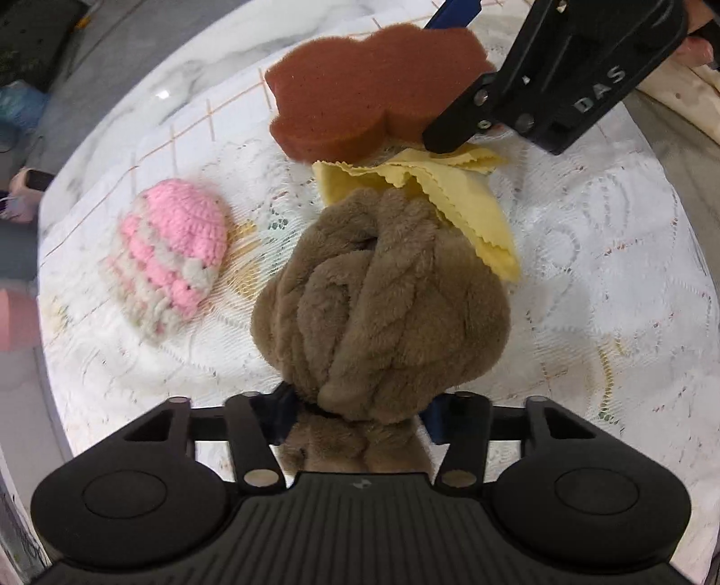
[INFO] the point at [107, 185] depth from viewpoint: 185 mm.
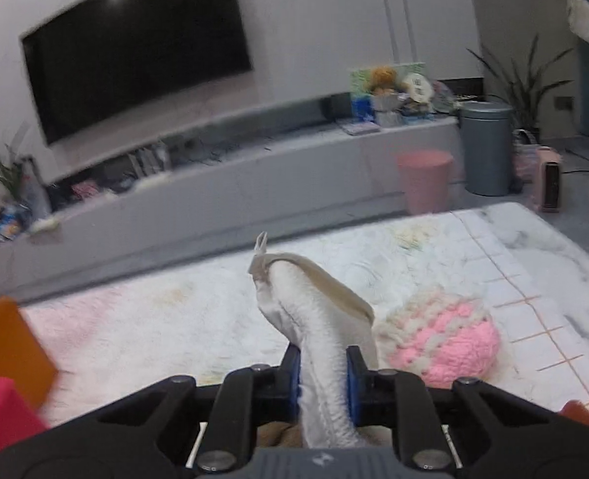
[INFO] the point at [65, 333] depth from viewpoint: 442 mm.
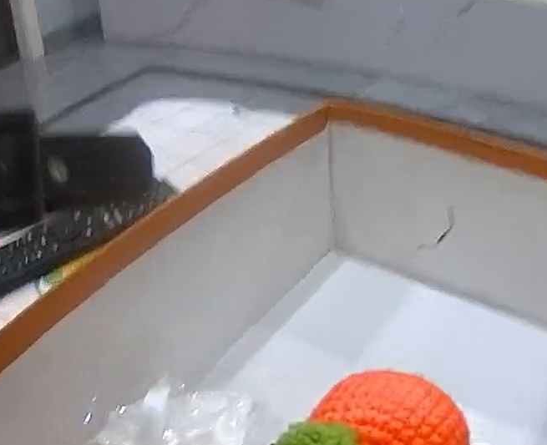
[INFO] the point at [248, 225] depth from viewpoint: 352 mm.
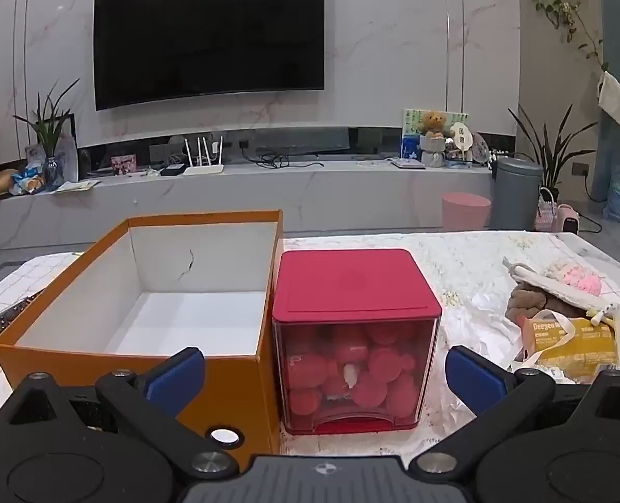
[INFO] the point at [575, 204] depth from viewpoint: 2161 mm.
